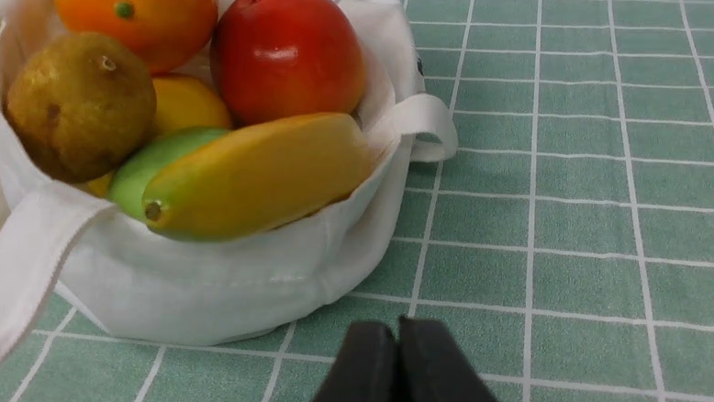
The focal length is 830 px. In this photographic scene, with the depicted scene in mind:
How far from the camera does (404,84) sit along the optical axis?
0.428m

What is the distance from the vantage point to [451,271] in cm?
37.8

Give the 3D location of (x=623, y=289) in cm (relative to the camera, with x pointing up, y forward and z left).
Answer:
(-3.8, 36.3, -11.6)

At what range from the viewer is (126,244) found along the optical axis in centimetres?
29.2

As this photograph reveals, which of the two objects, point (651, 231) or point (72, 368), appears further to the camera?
point (651, 231)

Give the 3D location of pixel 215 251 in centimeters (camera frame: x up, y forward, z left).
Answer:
(-1.8, 29.3, 5.0)

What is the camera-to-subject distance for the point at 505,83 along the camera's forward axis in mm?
513

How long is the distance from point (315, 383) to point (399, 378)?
0.237 m

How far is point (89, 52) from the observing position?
0.301m

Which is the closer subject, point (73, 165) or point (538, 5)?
point (73, 165)

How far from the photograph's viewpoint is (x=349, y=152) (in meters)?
0.316

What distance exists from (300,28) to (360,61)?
3.9cm

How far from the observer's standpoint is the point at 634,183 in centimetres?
42.4

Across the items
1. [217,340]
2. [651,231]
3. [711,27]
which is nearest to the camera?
[217,340]

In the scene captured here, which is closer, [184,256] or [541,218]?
[184,256]

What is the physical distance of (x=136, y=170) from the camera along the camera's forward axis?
316mm

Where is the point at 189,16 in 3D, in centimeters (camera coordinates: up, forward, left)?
(7.9, 35.4, 7.1)

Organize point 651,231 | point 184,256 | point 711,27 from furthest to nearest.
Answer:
point 711,27 > point 651,231 > point 184,256

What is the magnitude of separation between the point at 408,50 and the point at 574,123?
10.8 centimetres

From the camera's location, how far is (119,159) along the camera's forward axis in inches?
12.63

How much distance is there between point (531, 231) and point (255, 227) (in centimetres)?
17.5

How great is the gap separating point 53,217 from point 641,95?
1.164 feet

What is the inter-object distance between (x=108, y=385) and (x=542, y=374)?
0.171m
